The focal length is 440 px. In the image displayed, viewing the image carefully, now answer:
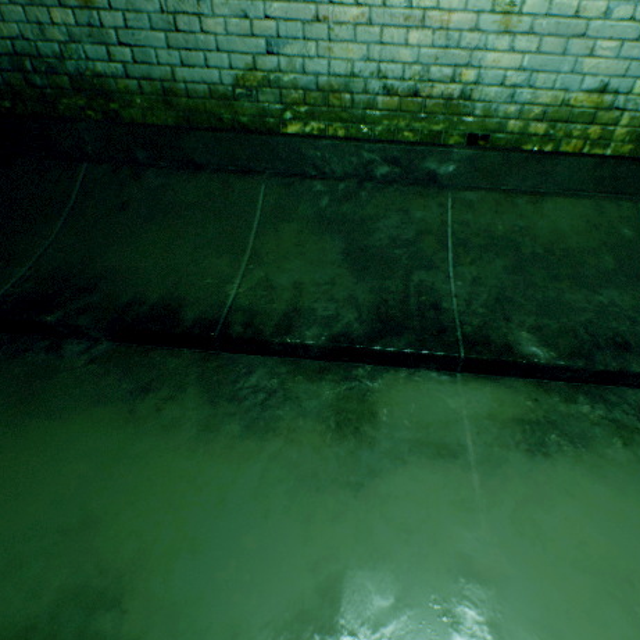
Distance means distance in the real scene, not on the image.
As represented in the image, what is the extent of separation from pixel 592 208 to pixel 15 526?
345cm

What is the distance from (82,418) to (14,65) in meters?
2.53

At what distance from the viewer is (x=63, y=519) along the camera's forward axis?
1667mm

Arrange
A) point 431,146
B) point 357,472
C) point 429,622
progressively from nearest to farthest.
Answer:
point 429,622 → point 357,472 → point 431,146

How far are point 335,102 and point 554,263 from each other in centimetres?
174

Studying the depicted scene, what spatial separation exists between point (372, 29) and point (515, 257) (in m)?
1.61

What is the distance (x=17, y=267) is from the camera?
2.73 metres

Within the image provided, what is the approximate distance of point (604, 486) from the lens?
1.75 m

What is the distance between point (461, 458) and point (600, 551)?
0.57m

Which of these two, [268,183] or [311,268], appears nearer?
[311,268]

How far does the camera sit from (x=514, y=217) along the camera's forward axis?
2.85 m

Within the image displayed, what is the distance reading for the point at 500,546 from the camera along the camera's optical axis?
5.15ft

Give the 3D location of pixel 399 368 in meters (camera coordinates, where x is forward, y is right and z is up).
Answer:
(2.29, 0.42, -0.25)

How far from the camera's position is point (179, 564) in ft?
5.05

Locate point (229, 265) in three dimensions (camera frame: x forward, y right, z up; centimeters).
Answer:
(272, -54, 33)

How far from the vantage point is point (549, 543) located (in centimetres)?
157

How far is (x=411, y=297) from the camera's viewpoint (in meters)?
2.52

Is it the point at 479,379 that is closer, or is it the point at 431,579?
the point at 431,579

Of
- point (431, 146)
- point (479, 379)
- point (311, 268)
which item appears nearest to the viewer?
point (479, 379)

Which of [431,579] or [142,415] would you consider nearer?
[431,579]

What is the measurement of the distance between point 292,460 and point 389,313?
3.22 feet

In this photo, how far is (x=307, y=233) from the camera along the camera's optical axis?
2.86 m

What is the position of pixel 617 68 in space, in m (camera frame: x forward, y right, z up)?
(2.57, 1.78, 1.51)
